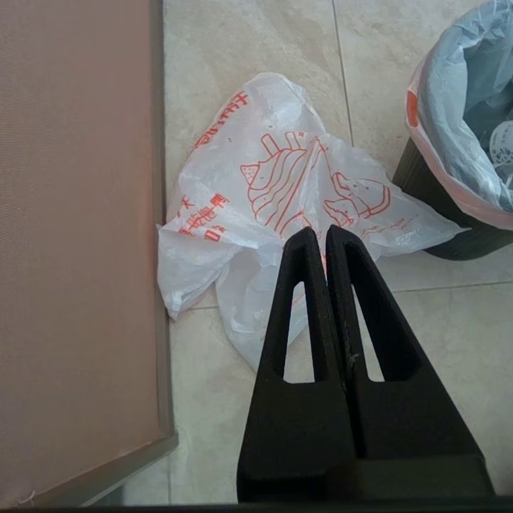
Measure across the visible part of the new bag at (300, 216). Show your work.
Real size: about 29.6 cm
Edges: (219, 310), (360, 149)
Size in pixels = sqrt((360 - 219)^2 + (310 - 149)^2) = 214 px
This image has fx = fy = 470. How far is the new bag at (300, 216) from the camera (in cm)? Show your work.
Distance = focal length * real size / size in pixels = 470 * 29.6 / 214 = 65.0 cm
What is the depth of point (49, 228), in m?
0.382
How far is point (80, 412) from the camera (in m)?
0.406
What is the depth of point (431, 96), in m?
0.450
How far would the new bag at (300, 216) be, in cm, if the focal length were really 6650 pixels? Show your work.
Distance = focal length * real size / size in pixels = 6650 * 29.6 / 214 = 919.8 cm
